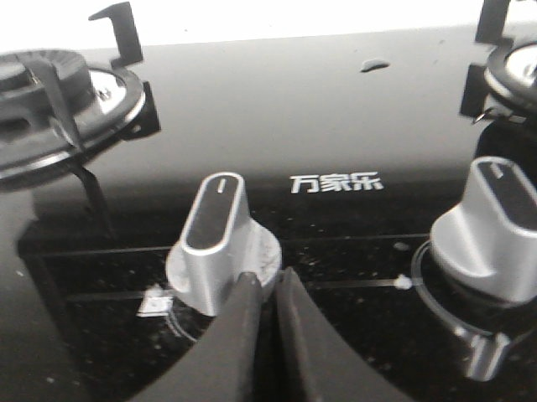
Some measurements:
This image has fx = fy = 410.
What's the fingertip-to-target distance if the target is the silver knob located at [222, 243]?
A: 22 millimeters B: 11 millimeters
A
